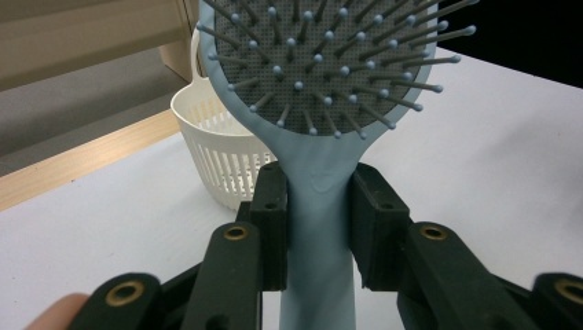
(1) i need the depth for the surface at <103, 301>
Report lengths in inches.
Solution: Roughly 2.1 inches
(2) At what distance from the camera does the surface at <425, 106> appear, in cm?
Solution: Roughly 42.2 centimeters
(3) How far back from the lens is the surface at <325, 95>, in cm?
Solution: Roughly 8.3 centimeters
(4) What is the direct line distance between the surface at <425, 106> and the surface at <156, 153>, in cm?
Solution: Roughly 36.5 centimeters
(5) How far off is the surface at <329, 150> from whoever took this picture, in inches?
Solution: Roughly 3.4 inches
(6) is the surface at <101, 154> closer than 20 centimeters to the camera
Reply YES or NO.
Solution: NO
